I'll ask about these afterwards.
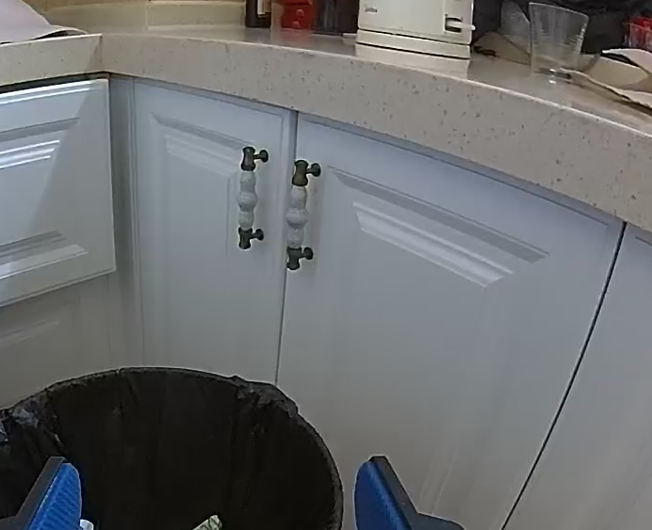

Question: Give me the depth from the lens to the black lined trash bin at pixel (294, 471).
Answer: 414 millimetres.

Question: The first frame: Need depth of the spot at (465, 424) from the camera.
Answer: 520 millimetres.

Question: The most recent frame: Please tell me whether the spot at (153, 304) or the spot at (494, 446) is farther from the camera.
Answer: The spot at (153, 304).

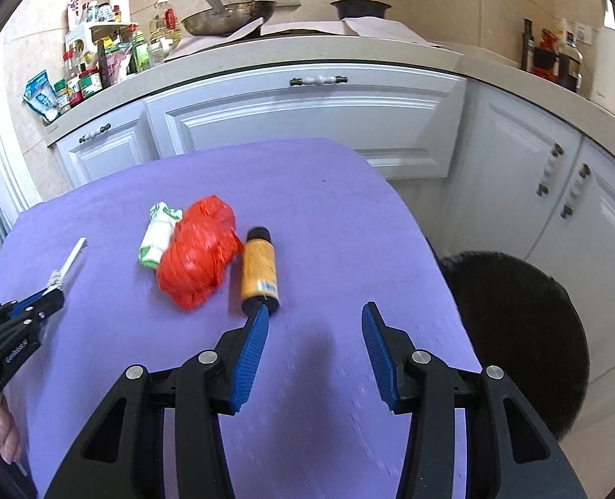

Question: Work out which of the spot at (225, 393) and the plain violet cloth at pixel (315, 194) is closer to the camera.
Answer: The spot at (225, 393).

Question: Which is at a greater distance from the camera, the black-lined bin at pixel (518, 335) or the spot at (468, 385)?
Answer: The black-lined bin at pixel (518, 335).

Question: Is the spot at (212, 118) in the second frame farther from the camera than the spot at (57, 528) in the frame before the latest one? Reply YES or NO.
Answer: YES.

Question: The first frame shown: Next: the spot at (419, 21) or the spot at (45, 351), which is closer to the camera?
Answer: The spot at (419, 21).

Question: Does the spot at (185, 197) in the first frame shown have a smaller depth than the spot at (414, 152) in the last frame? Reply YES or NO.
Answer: NO.

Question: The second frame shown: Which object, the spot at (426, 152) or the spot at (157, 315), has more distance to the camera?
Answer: The spot at (426, 152).

